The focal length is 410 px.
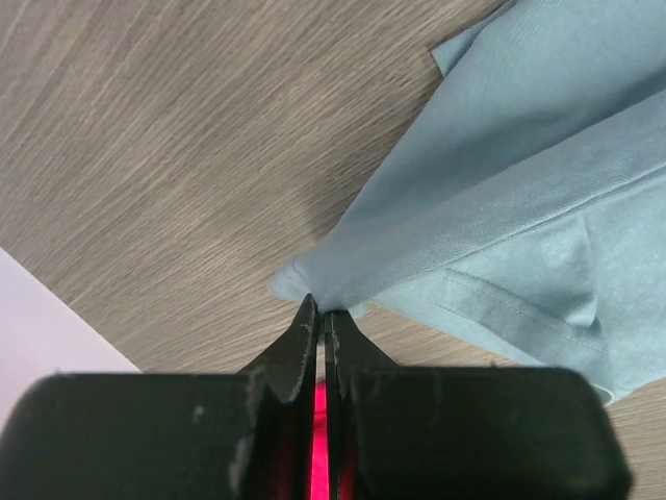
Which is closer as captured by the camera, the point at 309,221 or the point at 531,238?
the point at 531,238

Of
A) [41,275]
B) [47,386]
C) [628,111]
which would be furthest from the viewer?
[41,275]

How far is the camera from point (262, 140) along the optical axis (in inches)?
8.09

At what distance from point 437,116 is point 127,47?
152 millimetres

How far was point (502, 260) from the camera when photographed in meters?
0.200

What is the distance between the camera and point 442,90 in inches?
6.57

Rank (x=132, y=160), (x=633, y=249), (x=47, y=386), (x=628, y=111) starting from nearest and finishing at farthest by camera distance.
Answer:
(x=47, y=386), (x=628, y=111), (x=633, y=249), (x=132, y=160)

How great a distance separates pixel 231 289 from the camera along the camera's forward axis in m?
0.266

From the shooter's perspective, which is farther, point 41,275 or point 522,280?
point 41,275

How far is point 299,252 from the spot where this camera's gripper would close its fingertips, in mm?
92

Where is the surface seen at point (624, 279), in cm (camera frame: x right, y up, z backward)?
(13.9, -1.3, -19.2)

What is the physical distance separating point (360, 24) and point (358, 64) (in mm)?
15

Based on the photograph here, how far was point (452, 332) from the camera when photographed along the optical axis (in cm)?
23.6

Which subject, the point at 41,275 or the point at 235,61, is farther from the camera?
the point at 41,275

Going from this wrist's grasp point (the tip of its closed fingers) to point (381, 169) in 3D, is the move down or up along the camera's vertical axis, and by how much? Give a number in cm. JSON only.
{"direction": "up", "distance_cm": 5.7}

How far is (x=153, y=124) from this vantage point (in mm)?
215

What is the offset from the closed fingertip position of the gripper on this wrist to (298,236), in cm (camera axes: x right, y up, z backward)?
(-1.7, 2.7, -8.3)

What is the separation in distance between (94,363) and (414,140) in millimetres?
338

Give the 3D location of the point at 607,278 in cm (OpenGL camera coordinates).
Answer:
(13.1, -1.3, -19.4)

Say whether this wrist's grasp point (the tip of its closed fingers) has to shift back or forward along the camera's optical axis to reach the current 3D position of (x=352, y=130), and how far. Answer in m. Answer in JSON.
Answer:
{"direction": "forward", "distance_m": 0.043}

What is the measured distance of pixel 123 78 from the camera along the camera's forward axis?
20.5 cm

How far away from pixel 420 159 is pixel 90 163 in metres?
0.191

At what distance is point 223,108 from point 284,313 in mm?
131

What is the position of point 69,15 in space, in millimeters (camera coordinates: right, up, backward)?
(-127, 114, -194)

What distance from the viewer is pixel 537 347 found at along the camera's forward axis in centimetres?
20.8

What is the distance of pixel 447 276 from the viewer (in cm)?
21.4
